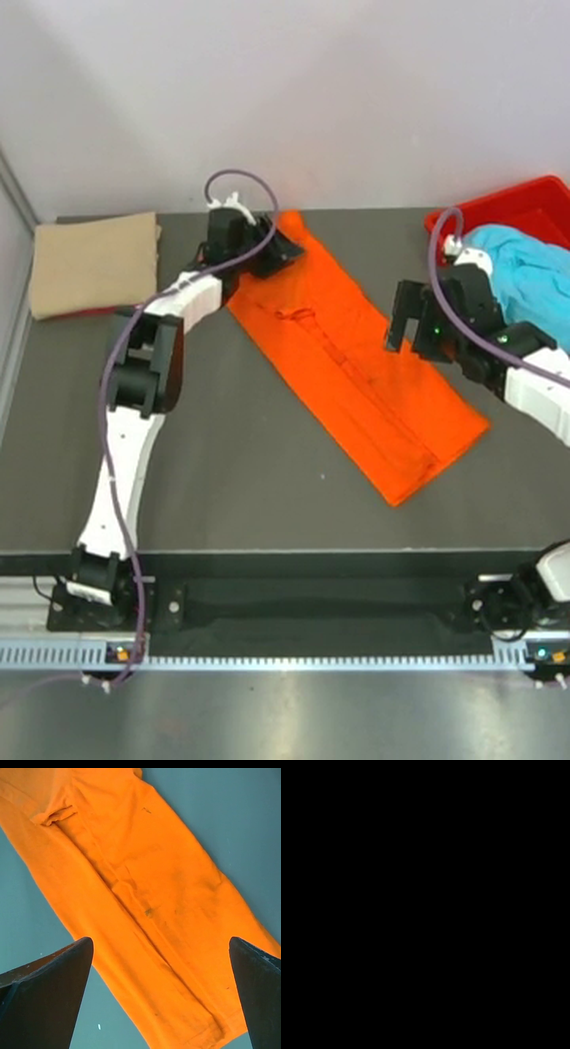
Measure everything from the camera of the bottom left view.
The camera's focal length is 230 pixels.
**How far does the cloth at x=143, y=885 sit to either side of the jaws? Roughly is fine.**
left 26 millimetres

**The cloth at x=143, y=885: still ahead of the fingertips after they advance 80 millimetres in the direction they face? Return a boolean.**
true

